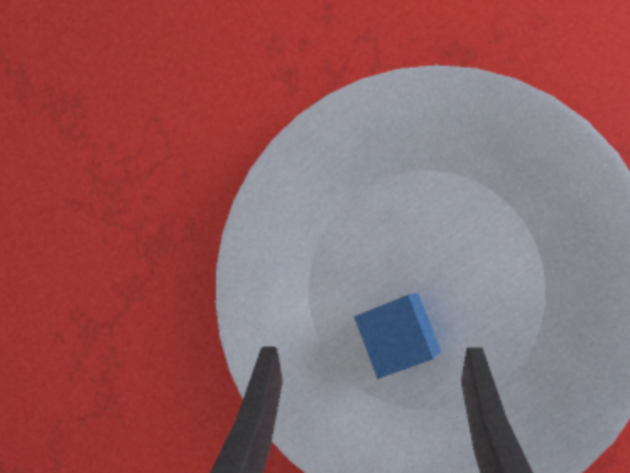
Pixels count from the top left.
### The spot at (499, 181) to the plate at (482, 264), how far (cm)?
3.8

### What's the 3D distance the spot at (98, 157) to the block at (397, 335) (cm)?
21.0

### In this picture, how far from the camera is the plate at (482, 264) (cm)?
20.8

